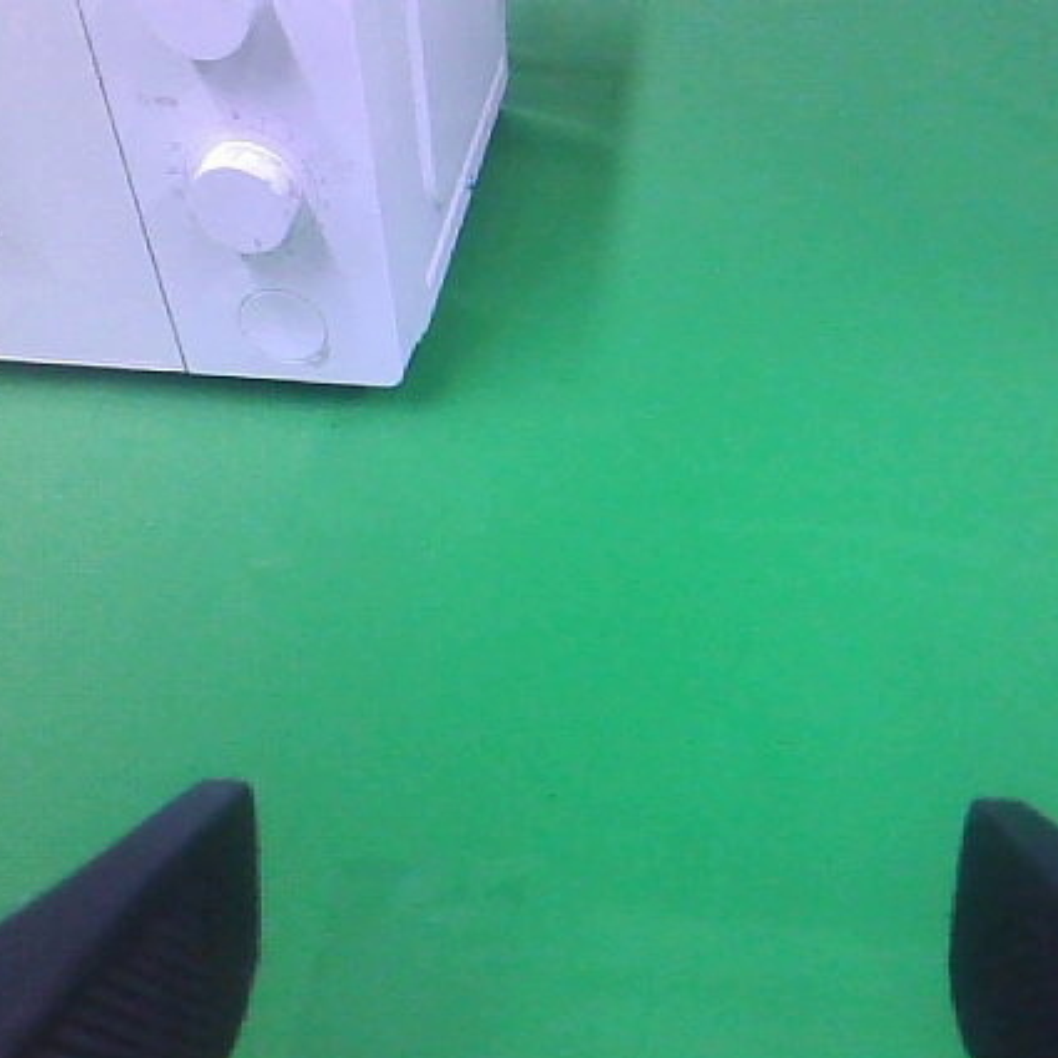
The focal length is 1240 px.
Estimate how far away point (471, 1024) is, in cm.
36.4
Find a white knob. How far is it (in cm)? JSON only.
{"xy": [247, 197], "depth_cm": 44.3}
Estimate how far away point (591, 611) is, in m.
0.47
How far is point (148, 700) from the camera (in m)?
0.44
